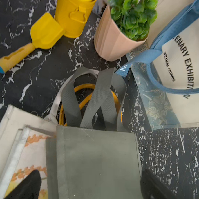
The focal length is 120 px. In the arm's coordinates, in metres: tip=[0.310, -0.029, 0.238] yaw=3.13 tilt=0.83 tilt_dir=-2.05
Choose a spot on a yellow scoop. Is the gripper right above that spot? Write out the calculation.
Yellow scoop: pixel (44, 33)
Where the gripper would land: (59, 157)
Gap right in the image ≈ -0.038 m
Gap up in the image ≈ 0.282 m
Image right, in the arm's axes = (cos(yaw), sin(yaw)) = (cos(3.13), sin(3.13)) = (-1.000, 0.012)
Image up, in the arm's axes = (-sin(yaw), cos(yaw)) = (-0.012, -1.000)
Move = gap right × image right + gap up × image up = -0.038 × (-1.000, 0.012) + 0.282 × (-0.012, -1.000) = (0.035, -0.282) m
Target = tip + move = (0.310, -0.029) + (0.035, -0.282) = (0.345, -0.311) m
Length of the move = √(0.035² + (-0.282)²) = 0.284 m
Lined up (within 0.02 m)? 0.284 ≥ 0.02, so no
